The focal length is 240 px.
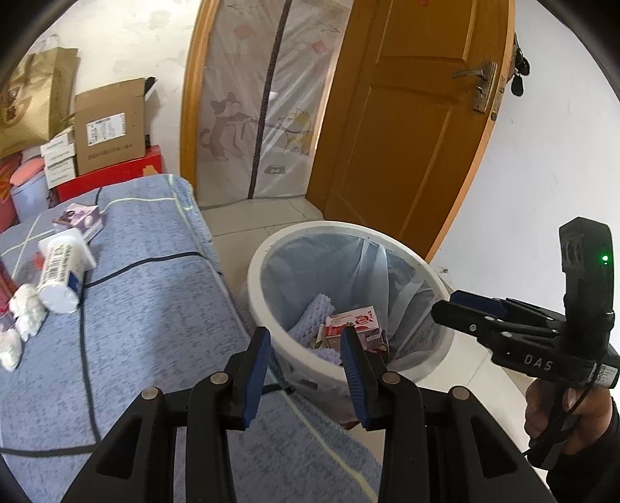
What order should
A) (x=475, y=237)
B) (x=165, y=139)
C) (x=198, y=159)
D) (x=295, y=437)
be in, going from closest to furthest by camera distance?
(x=295, y=437) → (x=165, y=139) → (x=475, y=237) → (x=198, y=159)

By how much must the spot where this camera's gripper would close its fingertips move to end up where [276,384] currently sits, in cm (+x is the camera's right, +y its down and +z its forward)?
(-2.3, 5.1, 3.3)

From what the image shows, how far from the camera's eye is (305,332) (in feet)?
1.048

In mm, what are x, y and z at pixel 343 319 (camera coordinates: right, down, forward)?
(50, 68, 325)

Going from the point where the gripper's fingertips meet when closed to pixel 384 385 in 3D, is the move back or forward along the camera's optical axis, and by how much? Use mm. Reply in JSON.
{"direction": "back", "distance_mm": 58}

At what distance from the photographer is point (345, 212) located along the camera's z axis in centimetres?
117.1

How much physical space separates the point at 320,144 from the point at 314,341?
132.1 cm

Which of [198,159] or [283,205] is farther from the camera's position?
[283,205]

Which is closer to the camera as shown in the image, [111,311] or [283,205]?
[111,311]

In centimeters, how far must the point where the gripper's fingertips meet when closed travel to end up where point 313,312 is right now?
20.3

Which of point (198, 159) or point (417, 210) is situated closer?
point (417, 210)

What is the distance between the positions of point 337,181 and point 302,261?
1.020 metres

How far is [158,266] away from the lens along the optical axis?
0.679ft

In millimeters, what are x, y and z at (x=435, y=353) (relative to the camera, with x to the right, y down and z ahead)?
(123, 79, 195)

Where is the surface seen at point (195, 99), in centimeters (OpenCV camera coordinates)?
(-40.8, -62.4, 62.8)

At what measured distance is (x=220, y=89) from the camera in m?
0.844

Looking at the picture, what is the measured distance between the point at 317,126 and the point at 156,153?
3.312 ft

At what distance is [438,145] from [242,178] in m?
1.063

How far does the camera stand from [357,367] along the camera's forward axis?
8.5cm

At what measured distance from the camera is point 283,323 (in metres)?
0.336

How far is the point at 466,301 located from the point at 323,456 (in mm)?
179

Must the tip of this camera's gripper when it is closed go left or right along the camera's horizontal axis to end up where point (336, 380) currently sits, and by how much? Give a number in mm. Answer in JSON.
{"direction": "right", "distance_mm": 22}

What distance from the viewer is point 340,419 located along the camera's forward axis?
0.671 feet

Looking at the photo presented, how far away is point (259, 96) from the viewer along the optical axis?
3.187ft

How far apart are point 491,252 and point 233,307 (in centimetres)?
106.8

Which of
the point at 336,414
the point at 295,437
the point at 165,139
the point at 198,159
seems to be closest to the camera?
the point at 295,437

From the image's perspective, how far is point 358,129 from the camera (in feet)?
3.211
